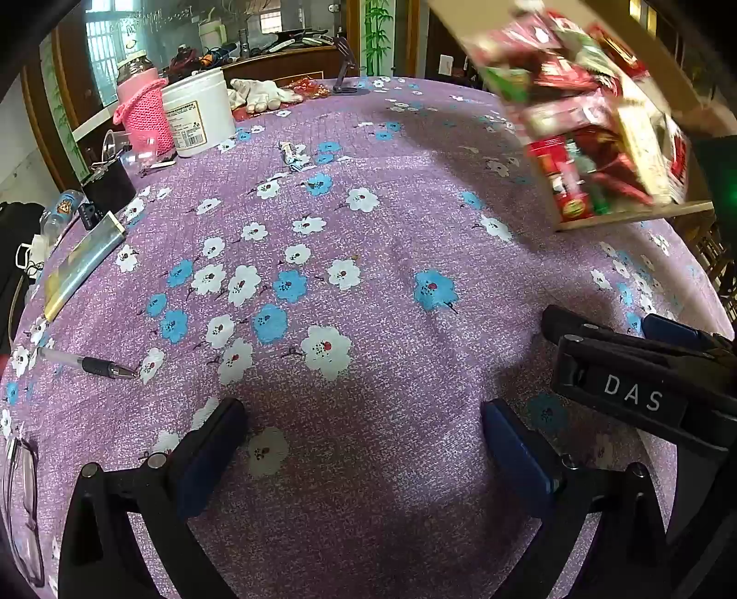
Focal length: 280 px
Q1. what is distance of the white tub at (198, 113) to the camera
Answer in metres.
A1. 0.223 metres.

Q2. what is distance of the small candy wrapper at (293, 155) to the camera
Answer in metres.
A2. 0.230 metres.

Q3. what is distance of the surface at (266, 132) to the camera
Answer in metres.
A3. 0.276 metres.

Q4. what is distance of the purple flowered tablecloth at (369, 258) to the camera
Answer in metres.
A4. 0.157 metres.

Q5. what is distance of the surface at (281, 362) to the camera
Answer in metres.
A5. 0.123 metres.

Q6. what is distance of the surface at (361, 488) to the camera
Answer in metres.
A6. 0.094 metres.

